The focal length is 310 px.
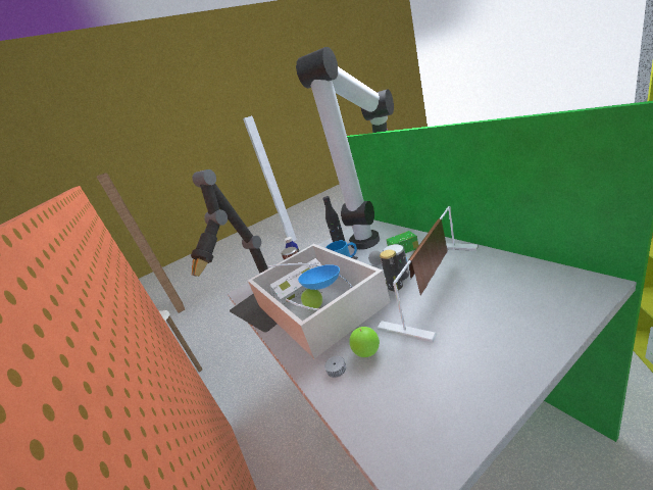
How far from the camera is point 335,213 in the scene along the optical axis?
143.2 cm

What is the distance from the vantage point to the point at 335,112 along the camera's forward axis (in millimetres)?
1151

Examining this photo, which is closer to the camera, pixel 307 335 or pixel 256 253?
pixel 307 335

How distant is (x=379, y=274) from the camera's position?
3.091 feet

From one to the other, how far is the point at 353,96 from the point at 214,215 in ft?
2.305

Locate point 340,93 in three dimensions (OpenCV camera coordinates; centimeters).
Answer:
(5.3, -58.1, 120.5)

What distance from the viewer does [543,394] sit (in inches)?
24.44

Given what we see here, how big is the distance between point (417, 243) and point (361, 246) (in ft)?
0.794

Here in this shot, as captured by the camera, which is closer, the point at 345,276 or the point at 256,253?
the point at 345,276

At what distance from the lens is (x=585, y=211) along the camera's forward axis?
0.817 meters

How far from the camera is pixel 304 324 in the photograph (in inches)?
32.52

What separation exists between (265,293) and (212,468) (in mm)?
468

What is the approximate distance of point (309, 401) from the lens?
754mm

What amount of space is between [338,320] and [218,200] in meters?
0.601

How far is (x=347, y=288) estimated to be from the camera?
44.43 inches

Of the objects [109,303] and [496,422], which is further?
[109,303]

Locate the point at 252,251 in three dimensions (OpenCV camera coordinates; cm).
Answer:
(-29.7, 2.7, 126.5)
